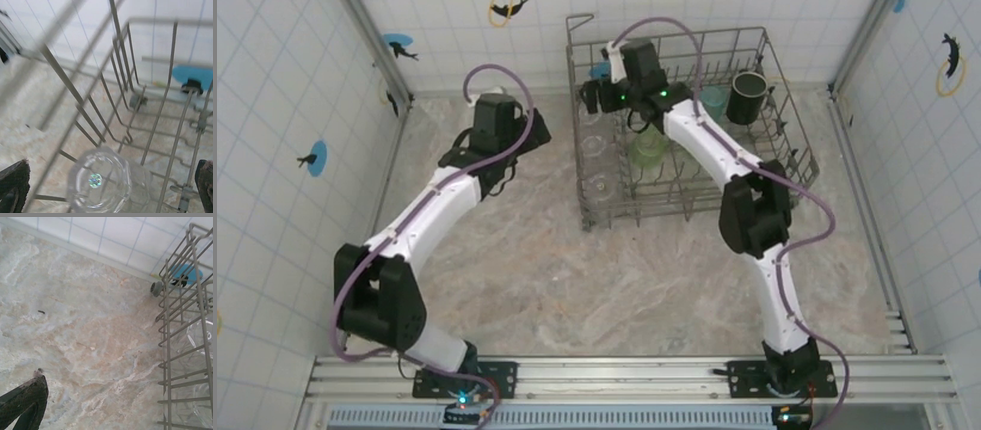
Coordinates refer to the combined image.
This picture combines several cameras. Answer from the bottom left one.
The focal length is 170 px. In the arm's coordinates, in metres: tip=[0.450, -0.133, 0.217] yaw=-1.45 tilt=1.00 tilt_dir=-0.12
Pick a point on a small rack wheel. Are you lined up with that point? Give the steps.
Small rack wheel: at (156, 288)
Where the gripper would land if it went straight down: (84, 403)
Error right in the image ≈ 0.126 m
Error up in the image ≈ 0.235 m
Image right, in the arm's axes = (cos(yaw), sin(yaw)) = (cos(-1.45), sin(-1.45)) = (0.121, -0.993)
Image up, in the arm's axes = (-sin(yaw), cos(yaw)) = (0.993, 0.121)
Move = error right * image right + error up * image up = 0.126 * (0.121, -0.993) + 0.235 * (0.993, 0.121) = (0.249, -0.097) m
New position = tip + move = (0.450, -0.133) + (0.249, -0.097) = (0.699, -0.230) m
Length of the move = sqrt(0.249^2 + (-0.097)^2) = 0.267 m
Lined up (within 0.02 m)? 0.267 >= 0.02, so no
